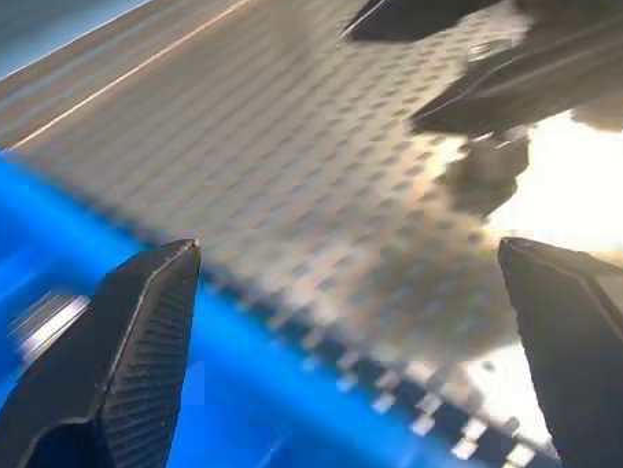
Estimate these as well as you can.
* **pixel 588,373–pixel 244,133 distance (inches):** 11
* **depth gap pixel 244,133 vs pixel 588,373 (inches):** 10
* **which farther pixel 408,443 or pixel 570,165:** pixel 570,165
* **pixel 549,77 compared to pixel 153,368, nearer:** pixel 153,368
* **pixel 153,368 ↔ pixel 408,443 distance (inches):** 3
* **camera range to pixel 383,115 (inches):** 13
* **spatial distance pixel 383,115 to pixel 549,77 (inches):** 7
